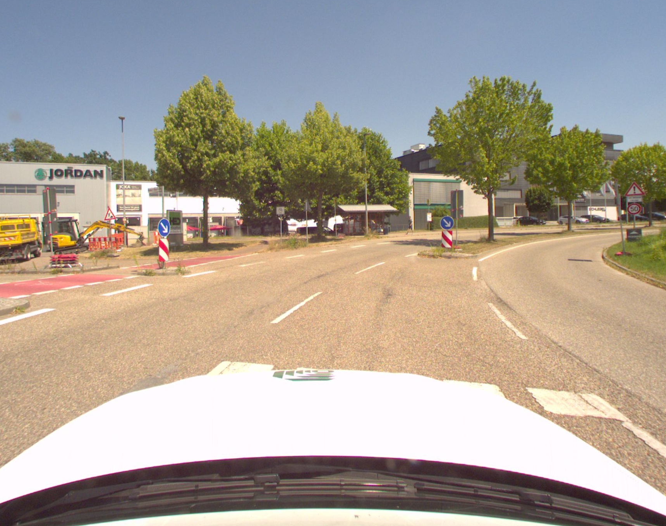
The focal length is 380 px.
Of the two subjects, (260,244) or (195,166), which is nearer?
(195,166)

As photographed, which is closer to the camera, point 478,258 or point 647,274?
point 647,274

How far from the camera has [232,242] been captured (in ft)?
92.6

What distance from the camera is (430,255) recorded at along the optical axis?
666 inches

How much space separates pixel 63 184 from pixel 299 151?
1545 inches

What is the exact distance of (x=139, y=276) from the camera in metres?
11.2

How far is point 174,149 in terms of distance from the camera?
19.1 m

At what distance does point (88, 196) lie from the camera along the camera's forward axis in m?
46.1

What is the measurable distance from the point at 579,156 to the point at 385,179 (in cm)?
1541

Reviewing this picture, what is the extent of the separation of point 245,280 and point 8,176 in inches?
1982

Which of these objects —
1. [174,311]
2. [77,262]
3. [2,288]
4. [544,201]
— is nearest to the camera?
[174,311]

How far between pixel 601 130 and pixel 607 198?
104 feet

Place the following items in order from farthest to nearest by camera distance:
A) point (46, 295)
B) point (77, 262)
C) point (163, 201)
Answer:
point (163, 201) > point (77, 262) > point (46, 295)

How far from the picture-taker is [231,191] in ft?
67.8

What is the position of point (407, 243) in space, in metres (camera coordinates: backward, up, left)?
(-25.01, 1.29, -4.75)

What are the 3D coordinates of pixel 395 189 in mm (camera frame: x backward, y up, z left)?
(-38410, 7457, -6205)

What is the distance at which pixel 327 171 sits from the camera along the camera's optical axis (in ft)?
74.9

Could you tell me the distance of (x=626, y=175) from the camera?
40426 mm

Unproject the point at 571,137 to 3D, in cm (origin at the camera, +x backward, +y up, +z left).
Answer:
(-3288, 1052, -1989)

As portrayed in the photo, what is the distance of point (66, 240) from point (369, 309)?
84.6 ft

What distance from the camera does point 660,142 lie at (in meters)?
38.2

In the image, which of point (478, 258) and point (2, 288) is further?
point (478, 258)

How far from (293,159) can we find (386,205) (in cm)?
1377
